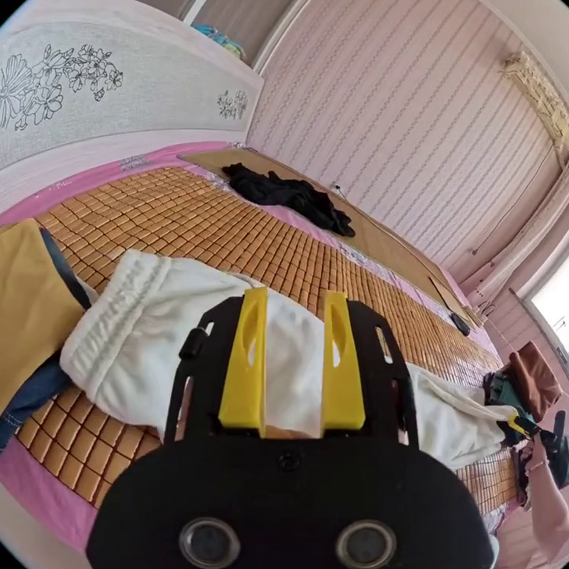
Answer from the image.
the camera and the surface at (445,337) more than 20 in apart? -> Yes.
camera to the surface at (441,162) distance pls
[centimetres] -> 144.6 cm.
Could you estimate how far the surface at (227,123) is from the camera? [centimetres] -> 127.2 cm.
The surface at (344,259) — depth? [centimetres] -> 86.4 cm.
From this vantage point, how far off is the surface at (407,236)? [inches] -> 76.1 in.
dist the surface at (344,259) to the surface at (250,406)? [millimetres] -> 851 mm.
